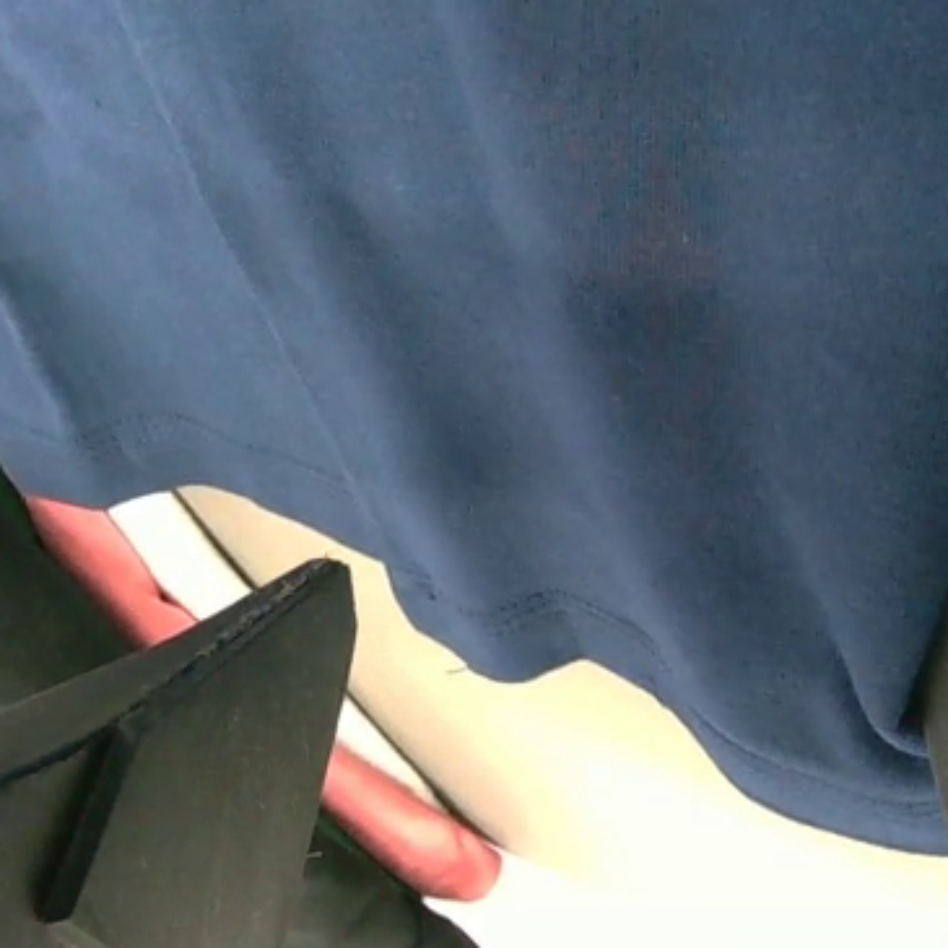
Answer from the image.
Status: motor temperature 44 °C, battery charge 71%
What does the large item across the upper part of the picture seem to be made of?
Soft knitted fabric
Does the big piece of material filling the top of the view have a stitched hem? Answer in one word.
Yes
How far do the fingertips need to slide left or right to match up with the navy t-shirt @ 557,219? No need to be exact. Spell it out.
left by nine millimetres
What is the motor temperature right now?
44 °C
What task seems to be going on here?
A gripper seems to be handling or reaching for a blue garment, perhaps to fold or move it.
